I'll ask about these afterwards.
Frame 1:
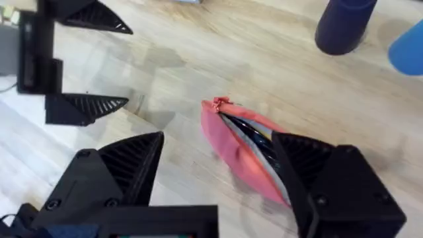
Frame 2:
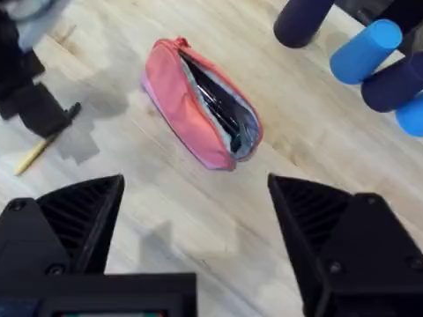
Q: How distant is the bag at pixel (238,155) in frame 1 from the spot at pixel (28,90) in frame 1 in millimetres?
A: 297 mm
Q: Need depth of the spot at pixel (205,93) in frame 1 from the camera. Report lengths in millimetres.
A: 482 mm
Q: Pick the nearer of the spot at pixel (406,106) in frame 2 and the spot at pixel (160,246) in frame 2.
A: the spot at pixel (160,246) in frame 2
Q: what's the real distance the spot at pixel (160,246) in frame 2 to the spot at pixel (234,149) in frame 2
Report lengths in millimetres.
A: 189 mm
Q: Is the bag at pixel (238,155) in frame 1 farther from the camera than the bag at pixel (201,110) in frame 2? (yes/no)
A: no
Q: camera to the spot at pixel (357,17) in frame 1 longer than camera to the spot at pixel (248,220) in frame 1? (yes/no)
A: no
